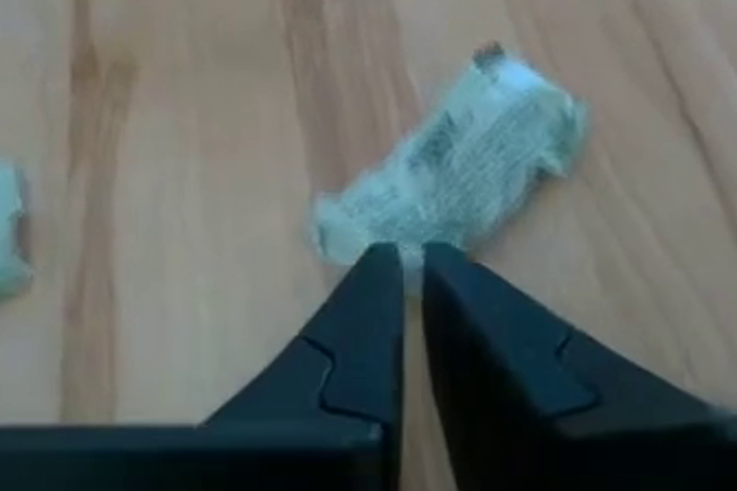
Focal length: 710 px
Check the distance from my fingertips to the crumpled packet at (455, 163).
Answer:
2.2 cm
